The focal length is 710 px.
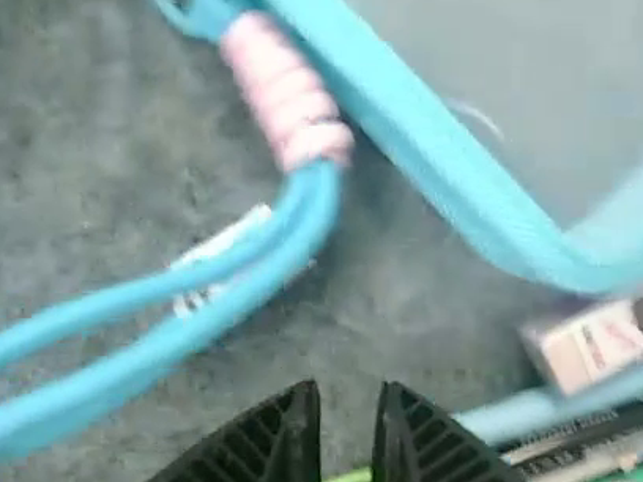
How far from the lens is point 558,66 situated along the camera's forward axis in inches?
6.45

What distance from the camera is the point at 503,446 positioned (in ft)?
0.527

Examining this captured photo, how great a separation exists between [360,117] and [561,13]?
0.054 metres

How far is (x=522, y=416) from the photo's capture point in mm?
162

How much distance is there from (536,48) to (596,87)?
17 millimetres

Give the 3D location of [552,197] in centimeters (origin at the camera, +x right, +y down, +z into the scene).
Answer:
(5.5, -1.0, 16.7)

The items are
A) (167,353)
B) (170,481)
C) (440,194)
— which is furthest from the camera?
(440,194)

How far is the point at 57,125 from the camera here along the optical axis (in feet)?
0.523

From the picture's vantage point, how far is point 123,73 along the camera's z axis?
159 mm

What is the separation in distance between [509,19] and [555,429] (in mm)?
94

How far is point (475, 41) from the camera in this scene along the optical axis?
16.2 cm

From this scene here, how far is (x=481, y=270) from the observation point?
16.8 cm

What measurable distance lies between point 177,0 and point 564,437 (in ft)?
0.422

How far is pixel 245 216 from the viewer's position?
16.3 centimetres

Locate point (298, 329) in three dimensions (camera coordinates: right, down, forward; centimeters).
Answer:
(-0.5, 2.1, 16.7)

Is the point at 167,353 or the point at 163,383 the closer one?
the point at 167,353

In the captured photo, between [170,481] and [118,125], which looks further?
[118,125]

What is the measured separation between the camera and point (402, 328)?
168 mm

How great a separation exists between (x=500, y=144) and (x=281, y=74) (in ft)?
0.183

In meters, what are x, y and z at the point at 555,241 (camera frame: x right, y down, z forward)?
(0.048, 0.000, 0.143)

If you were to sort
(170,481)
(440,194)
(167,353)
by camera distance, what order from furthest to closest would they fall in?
(440,194), (167,353), (170,481)

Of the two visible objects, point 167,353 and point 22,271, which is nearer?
point 167,353
